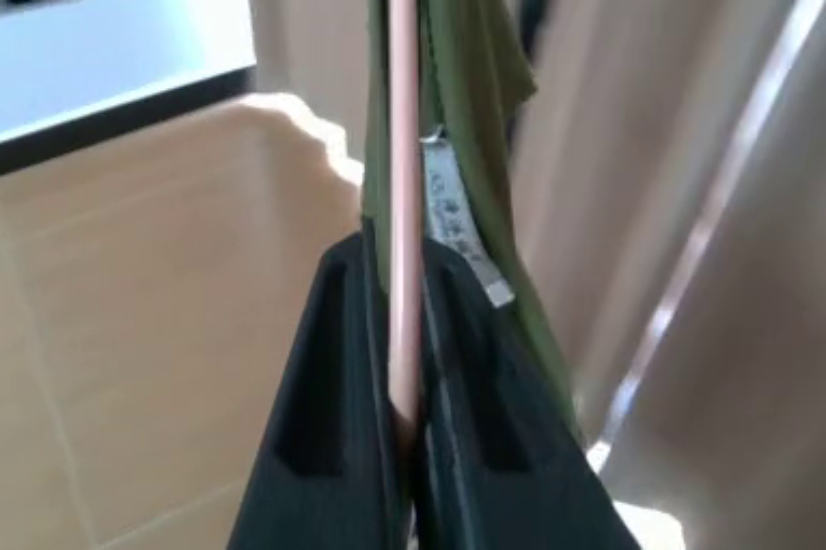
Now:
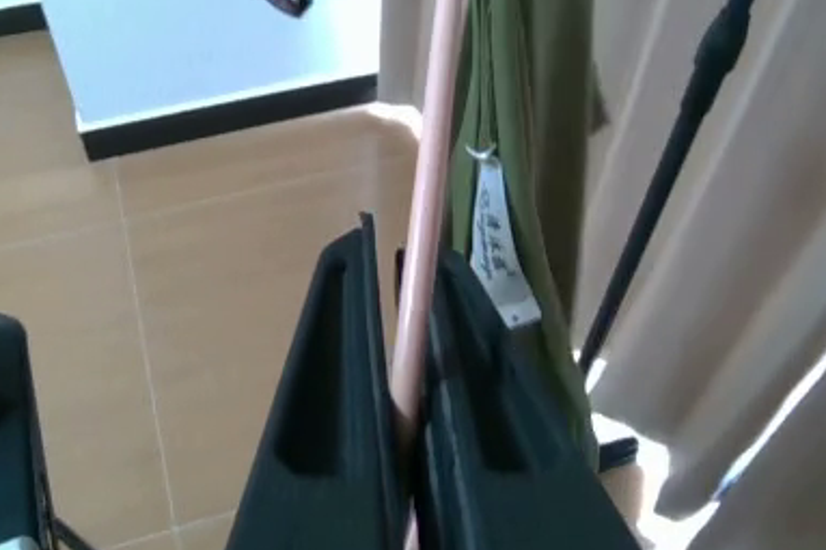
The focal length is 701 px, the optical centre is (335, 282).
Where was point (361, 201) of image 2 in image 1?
[252, 195]
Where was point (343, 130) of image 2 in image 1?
[223, 125]
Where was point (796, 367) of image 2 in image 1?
[658, 298]
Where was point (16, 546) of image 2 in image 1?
out of view
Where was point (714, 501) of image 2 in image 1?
[610, 435]
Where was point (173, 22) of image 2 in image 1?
[31, 33]
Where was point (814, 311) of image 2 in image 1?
[664, 244]
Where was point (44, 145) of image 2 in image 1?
out of view
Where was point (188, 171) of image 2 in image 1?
[69, 184]
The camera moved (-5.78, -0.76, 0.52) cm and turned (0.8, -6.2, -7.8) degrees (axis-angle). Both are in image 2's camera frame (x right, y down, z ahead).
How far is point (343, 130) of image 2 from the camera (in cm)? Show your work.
Match in image 1: (223, 125)
Lens distortion: small
Without the rotation = (223, 125) rotated by (-0.8, 6.2, 7.8) degrees = (321, 128)
Disparity in x = 321 - 343 = -22 px
Pixels from centre = 321 - 335 = -14 px
Depth = (focal length × move right - pixels from centre × move ahead) / disparity = (701 × (-5.78) - (-14) × 0.52) / (-22) = (-4051.78 - (-7.28)) / (-22) = -4044.5 / (-22) = 183.8 cm
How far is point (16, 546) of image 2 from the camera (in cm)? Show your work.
Match in image 1: out of view, so can't triangulate
Estimated depth ≈ 45.5 cm
